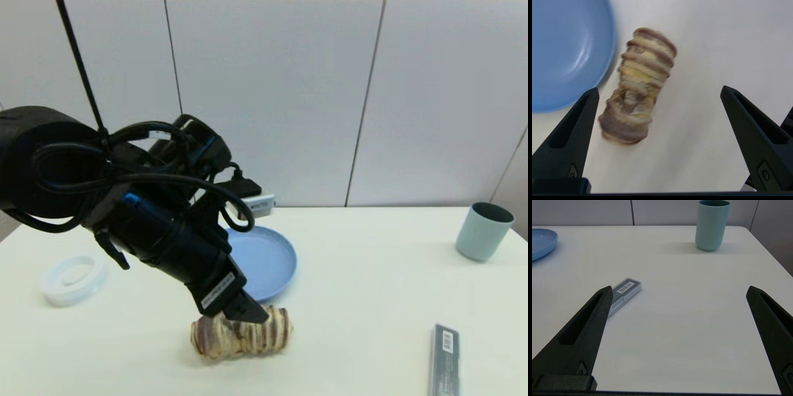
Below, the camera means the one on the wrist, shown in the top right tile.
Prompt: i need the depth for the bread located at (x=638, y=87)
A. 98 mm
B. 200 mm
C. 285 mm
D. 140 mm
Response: B

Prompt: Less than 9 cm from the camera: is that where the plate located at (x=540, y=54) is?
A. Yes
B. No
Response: B

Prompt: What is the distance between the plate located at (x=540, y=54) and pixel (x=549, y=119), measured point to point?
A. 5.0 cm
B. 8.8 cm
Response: B

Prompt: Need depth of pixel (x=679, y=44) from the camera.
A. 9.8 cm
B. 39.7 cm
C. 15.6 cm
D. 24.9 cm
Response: D

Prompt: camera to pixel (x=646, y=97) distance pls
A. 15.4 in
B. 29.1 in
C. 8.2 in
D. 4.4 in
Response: C

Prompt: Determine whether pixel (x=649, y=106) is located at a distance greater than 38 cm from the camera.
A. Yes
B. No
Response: B

